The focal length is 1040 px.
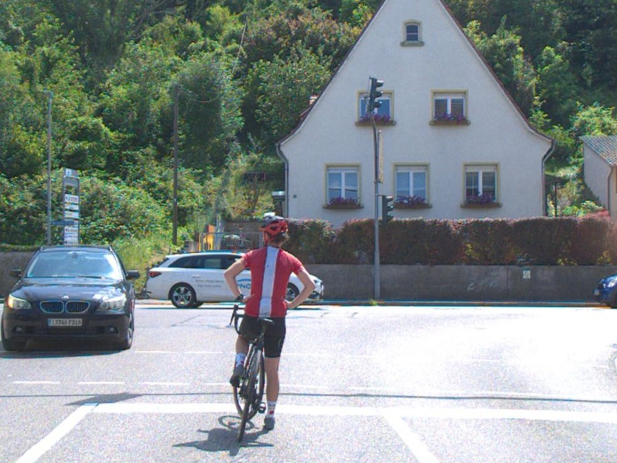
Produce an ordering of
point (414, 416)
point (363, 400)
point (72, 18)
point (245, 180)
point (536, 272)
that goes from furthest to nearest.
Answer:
point (72, 18) > point (245, 180) > point (536, 272) > point (363, 400) > point (414, 416)

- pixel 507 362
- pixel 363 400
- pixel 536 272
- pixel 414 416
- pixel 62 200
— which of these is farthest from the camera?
pixel 62 200

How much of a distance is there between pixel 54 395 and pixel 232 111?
163 feet

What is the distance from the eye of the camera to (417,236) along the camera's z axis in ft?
110

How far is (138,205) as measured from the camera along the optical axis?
40563 millimetres

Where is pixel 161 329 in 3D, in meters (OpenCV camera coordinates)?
(-2.60, 1.65, 18.27)

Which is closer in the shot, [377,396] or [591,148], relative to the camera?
[377,396]

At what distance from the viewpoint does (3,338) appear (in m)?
16.9

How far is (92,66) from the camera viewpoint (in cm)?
6953

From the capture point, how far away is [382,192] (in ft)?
128

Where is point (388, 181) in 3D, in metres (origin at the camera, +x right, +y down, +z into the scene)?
(3.00, -1.80, 39.14)

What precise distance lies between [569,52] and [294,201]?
43.3 m

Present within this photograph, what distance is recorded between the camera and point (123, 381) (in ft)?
37.4

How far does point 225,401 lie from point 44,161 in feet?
105

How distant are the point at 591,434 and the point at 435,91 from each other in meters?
31.3

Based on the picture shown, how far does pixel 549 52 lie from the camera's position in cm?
6982

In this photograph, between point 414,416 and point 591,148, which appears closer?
point 414,416

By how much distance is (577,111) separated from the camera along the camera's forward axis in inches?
2650

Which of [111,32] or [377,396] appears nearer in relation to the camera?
[377,396]

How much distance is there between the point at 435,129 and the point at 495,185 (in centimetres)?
298

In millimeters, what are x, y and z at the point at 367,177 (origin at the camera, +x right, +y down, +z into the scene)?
(2227, -1924, 39117)

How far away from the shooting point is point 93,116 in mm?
55946

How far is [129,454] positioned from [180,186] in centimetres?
4550
